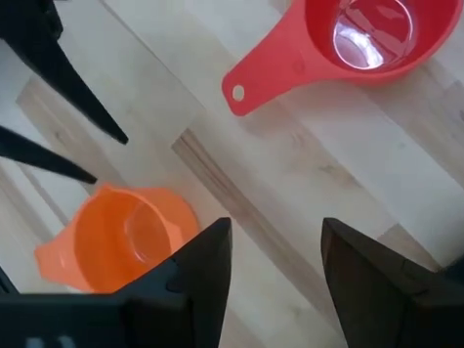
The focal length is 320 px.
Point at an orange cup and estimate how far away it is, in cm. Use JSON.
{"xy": [132, 226], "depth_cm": 27.0}
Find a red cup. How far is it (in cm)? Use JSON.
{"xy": [358, 40], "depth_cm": 20.8}
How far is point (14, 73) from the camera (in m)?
0.305
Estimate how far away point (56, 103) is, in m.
0.292
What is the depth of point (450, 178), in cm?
20.1
